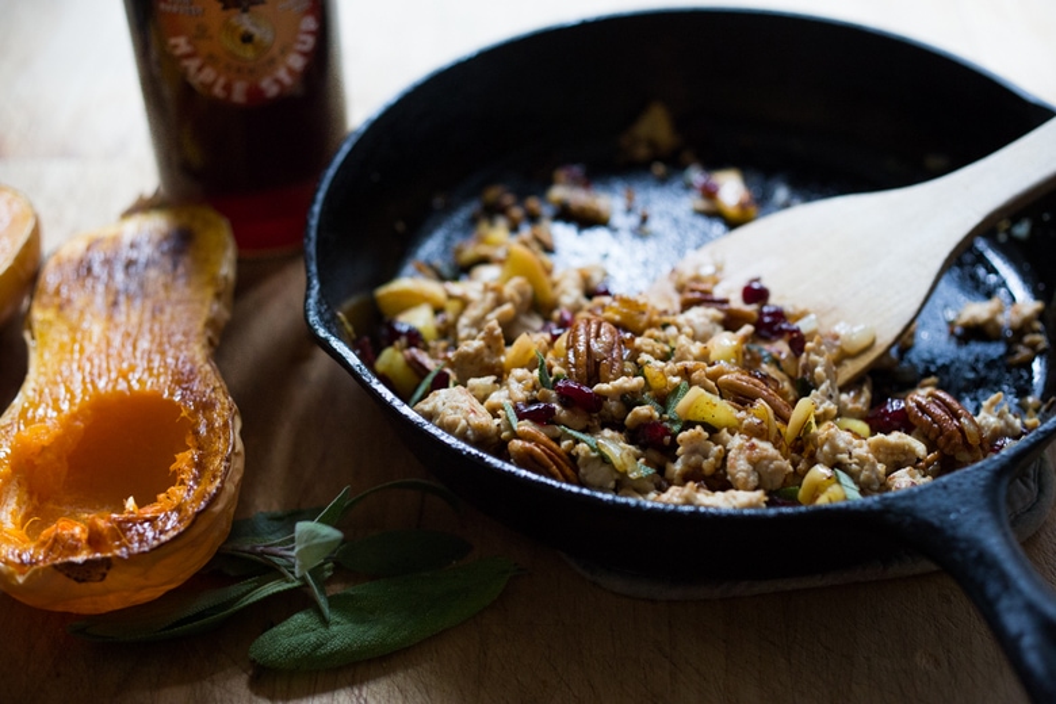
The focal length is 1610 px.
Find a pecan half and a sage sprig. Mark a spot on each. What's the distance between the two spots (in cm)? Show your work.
Pecan half: pixel (945, 424), depth ≈ 42.9 cm
Sage sprig: pixel (309, 565), depth ≈ 39.8 cm
Gap in the image plane ≈ 16.9 cm
Depth gap = 42.9 - 39.8 = 3.1 cm
Distance = sqrt(gap in the image plane^2 + depth gap^2) = sqrt(16.9^2 + 3.1^2) = 17.2 cm
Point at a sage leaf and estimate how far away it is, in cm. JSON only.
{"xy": [382, 616], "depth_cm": 41.2}
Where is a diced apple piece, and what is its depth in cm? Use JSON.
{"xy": [409, 295], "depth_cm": 48.8}
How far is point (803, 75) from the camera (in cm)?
55.9
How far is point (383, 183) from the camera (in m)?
0.521
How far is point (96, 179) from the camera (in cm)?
55.4
